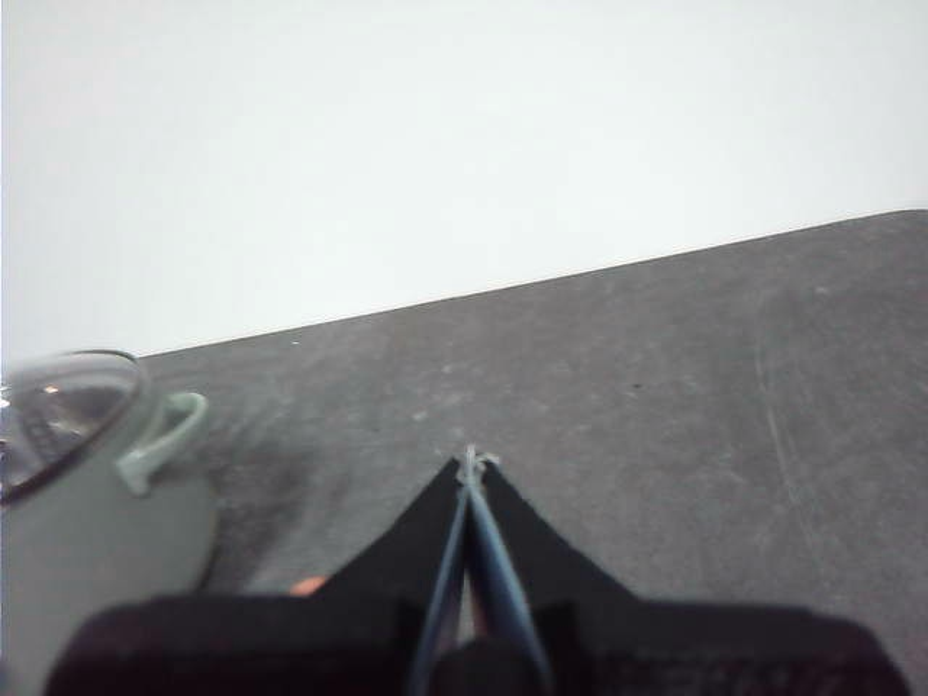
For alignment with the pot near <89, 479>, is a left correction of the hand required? yes
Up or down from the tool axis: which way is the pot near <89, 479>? down
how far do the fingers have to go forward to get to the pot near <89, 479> 6.8 inches
